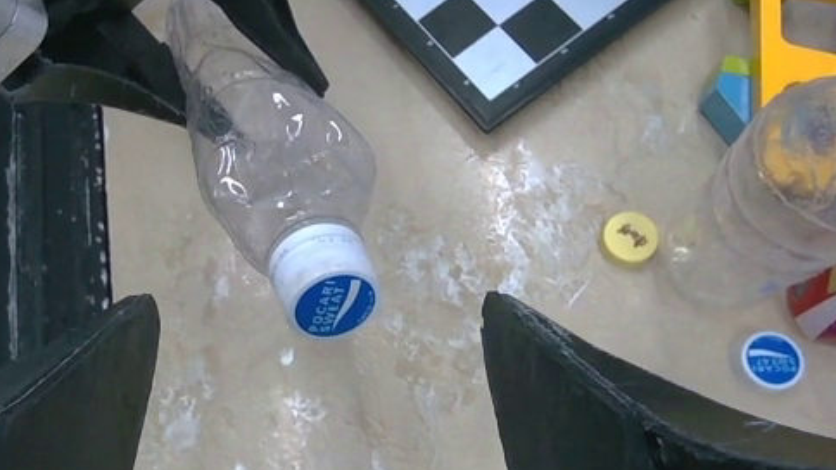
(1) To crop this photo so the yellow cap located at 631,239 stays in but the white cap located at 320,268 is cut off, which side should I trim from, right or left?
1. left
2. right
Solution: 1
(2) In a mirror-image copy of this photo, is the white cap located at 320,268 to the left or right of the yellow cap located at 631,239?
1. right
2. left
Solution: 1
(3) If the yellow cap located at 631,239 and the white cap located at 320,268 were lined up directly in front of the lens without changing how far each is from it, which would be at least partly hidden, the yellow cap located at 631,239 or the white cap located at 320,268?
1. the white cap
2. the yellow cap
Solution: 2
(4) Suppose the white cap located at 320,268 and the yellow cap located at 631,239 were shifted, keeping their distances from the camera, so it looked straight through both. Which would be in front, the yellow cap located at 631,239 or the white cap located at 320,268?
1. the yellow cap
2. the white cap
Solution: 2
